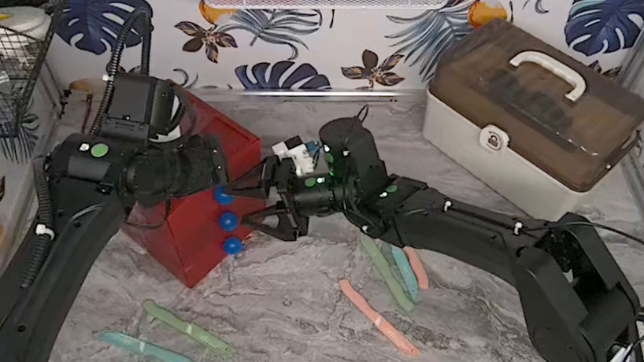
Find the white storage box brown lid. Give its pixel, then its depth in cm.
(505, 94), 94.6 cm
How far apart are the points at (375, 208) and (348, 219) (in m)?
0.045
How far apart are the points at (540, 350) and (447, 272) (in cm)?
41.8
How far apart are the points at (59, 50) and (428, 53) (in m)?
0.741
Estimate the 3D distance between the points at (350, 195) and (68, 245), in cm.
36.1
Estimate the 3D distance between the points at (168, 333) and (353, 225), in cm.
38.1
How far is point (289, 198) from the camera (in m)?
0.774
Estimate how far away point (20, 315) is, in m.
0.445
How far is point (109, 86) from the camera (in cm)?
60.6
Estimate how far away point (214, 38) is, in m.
1.180
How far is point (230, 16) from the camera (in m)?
1.135
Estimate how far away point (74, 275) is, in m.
0.492
